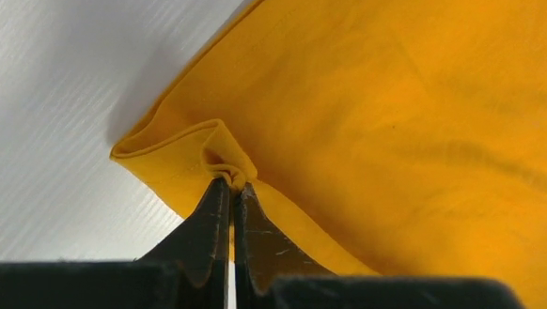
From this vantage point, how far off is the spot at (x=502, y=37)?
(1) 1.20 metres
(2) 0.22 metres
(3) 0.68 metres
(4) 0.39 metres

2

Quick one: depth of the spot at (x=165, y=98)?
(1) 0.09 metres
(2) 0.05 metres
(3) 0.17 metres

3

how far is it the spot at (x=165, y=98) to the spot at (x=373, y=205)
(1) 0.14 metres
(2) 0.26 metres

1

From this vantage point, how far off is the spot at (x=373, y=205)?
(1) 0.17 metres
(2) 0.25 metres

2

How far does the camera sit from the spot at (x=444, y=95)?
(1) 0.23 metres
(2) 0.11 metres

1

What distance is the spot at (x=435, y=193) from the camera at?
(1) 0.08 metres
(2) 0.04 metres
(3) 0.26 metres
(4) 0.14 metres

3

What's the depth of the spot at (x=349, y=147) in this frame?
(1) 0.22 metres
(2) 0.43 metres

1

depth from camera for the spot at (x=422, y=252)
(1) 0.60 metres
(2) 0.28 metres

2

